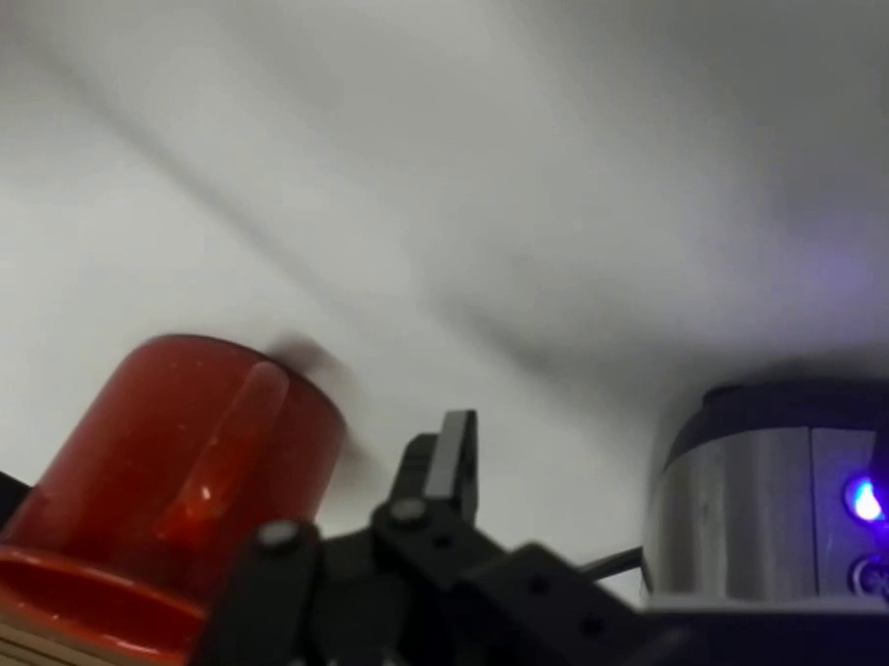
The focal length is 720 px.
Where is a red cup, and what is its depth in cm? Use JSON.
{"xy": [181, 463], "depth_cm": 20.6}
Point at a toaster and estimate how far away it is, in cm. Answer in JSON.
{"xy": [732, 513], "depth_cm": 17.2}
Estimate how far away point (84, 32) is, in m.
0.153
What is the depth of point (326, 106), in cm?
15.6
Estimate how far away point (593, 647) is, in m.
0.082
